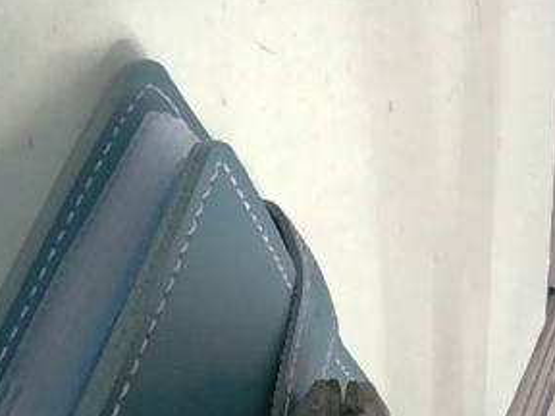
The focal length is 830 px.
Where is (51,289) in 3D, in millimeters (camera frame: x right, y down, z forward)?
(-30, 11, 112)

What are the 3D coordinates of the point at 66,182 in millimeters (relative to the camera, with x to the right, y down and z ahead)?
(-29, -3, 119)

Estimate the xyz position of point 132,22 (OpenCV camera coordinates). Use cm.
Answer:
(-2.2, -2.8, 13.2)

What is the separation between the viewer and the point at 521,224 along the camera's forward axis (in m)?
0.435

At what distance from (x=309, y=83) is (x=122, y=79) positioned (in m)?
0.067

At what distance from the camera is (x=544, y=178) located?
48.6 centimetres

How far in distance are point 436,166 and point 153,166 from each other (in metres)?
0.180

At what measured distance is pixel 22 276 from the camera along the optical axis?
0.367ft

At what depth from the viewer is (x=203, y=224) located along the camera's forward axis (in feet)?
0.379

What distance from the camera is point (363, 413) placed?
121mm

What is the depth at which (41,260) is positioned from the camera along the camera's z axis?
0.114 metres

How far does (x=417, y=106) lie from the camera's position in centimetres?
26.0

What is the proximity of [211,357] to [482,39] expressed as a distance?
0.239 meters

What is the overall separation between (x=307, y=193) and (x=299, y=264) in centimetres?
5.0

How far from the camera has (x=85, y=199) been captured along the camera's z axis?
119 millimetres

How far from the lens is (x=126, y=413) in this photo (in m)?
0.101
